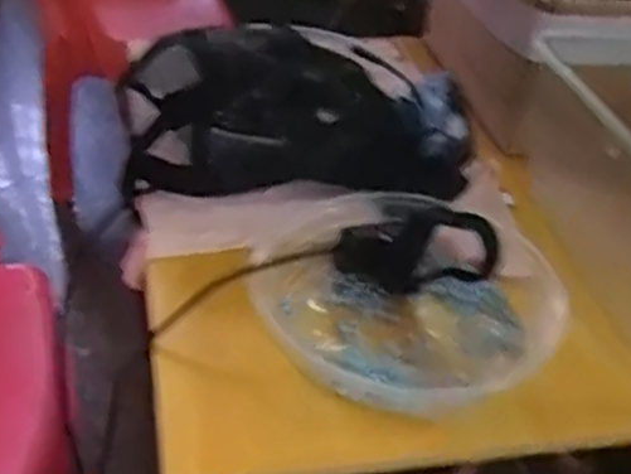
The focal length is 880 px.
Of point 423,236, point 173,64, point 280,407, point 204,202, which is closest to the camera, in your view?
point 280,407

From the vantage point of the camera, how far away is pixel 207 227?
0.804m

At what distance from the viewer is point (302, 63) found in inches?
35.28

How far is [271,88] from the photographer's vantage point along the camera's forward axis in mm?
890

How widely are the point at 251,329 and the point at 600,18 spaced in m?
0.477

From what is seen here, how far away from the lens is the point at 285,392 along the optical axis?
603 mm

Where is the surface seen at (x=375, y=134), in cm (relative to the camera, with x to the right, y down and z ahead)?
(6.0, -10.1, 87.1)

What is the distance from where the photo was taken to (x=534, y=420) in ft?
1.980

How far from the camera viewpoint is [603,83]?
0.859 m

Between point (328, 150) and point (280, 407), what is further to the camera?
point (328, 150)

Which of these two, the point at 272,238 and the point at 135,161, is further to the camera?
the point at 135,161

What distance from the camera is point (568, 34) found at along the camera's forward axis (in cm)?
83.0

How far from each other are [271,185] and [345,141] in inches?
3.33

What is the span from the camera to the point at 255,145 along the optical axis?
0.823 m

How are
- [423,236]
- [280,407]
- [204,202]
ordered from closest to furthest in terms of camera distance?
[280,407], [423,236], [204,202]

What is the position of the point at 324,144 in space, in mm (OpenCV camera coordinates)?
(8, -89, 850)

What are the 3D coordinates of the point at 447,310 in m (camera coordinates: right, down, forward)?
(0.106, 0.059, 0.707)

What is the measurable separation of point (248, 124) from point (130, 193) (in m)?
0.140

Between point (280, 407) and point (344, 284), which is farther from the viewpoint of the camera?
point (344, 284)

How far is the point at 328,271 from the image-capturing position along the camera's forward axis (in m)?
0.722

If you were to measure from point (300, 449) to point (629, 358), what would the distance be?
0.238 m

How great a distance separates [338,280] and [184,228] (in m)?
0.161

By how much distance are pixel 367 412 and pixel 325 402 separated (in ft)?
0.094
